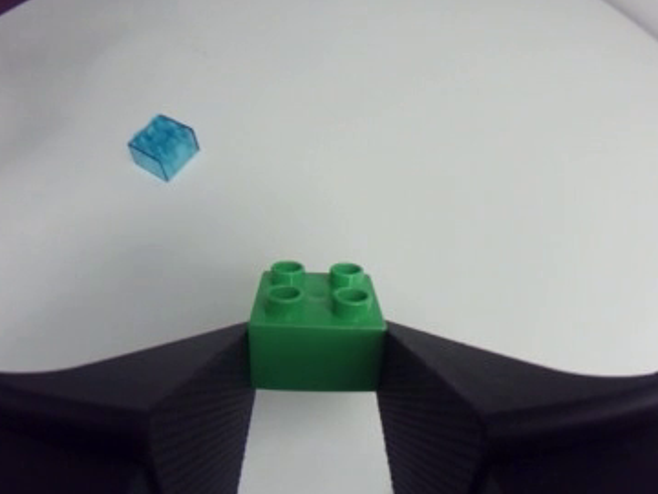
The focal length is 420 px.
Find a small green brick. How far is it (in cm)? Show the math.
Location: (322, 324)
Edge pixels: (247, 325), (386, 325)
Span in pixels = 386 − 247 = 139 px
True span ≈ 3.3 cm
Distance = focal length × true span / span in pixels = 420 × 3.3 / 139 = 10.0 cm
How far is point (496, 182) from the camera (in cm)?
24.4
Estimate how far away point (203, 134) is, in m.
0.27
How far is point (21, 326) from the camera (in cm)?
18.7
